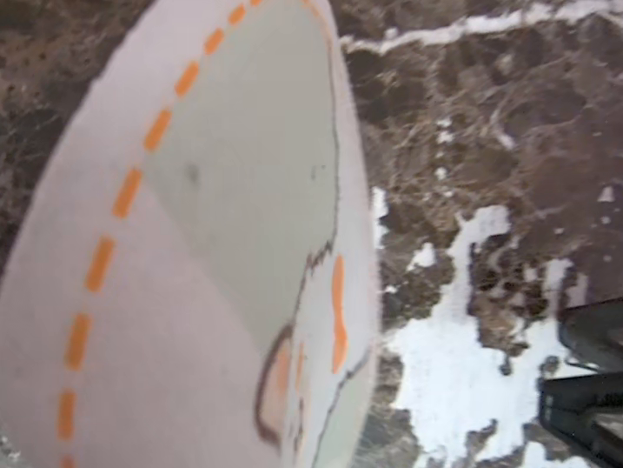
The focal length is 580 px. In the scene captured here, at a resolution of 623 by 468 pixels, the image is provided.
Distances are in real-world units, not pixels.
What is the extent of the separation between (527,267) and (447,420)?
64 mm

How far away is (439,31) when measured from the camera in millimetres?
216

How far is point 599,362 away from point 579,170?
71mm

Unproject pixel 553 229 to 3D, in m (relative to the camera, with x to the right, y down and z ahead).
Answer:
(0.093, -0.002, 0.243)

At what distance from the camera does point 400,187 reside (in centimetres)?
21.3

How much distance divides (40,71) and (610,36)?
0.706 feet

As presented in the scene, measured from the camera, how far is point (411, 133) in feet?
0.702

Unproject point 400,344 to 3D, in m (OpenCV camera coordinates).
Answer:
(0.031, 0.037, 0.217)

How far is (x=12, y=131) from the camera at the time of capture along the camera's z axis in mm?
160

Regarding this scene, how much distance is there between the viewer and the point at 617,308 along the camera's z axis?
231mm

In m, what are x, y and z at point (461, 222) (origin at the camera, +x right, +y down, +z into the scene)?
(0.054, -0.004, 0.225)

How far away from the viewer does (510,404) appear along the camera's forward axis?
0.786ft

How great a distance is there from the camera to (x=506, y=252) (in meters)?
0.234

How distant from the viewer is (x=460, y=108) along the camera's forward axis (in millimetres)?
222

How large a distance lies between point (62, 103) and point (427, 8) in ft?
0.423

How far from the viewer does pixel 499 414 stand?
0.779ft
